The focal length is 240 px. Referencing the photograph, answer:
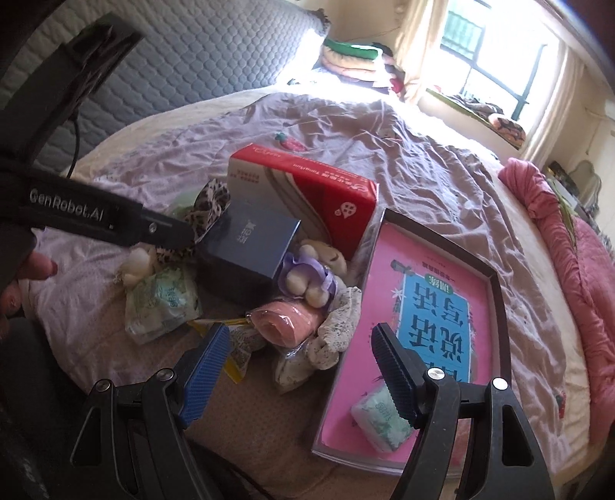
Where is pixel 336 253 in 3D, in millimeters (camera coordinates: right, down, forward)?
(33, -10, 236)

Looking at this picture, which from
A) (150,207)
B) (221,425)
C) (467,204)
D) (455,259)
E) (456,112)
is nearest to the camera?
(221,425)

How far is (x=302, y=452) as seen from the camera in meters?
0.148

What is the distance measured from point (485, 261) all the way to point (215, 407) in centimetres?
45.4

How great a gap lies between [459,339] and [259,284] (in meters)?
0.245

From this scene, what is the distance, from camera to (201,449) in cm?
14.2

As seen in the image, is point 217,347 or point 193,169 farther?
point 193,169

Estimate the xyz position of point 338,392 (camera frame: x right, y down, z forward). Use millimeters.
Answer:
(30, 109, 180)

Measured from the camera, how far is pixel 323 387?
0.613 feet

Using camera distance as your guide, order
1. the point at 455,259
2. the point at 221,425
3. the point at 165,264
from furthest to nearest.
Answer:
the point at 455,259 → the point at 165,264 → the point at 221,425

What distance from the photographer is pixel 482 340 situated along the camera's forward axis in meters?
0.240

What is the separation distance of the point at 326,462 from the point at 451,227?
392 mm

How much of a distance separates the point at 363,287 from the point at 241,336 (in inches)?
4.62

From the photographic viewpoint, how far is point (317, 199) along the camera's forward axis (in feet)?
0.819

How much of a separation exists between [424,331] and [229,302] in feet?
0.703

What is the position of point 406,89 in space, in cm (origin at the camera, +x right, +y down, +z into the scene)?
(106.2, -177.8, 177.4)

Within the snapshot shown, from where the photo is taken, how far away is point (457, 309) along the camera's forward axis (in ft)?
0.868

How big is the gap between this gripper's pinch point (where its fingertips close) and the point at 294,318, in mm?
33

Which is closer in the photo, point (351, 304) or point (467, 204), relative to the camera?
point (351, 304)

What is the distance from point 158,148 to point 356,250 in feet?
1.356

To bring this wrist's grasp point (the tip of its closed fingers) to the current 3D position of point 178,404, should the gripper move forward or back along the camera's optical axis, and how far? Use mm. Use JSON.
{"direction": "back", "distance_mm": 67}

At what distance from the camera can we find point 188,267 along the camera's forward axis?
0.202 meters

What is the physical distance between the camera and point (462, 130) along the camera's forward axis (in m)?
1.977

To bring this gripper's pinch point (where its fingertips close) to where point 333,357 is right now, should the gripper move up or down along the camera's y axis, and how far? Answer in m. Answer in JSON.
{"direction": "down", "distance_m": 0.033}

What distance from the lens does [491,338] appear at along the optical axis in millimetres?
245

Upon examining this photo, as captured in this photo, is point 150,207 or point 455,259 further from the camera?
point 455,259

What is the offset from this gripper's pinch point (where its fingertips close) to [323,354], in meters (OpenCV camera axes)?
(0.013, 0.024, 0.020)
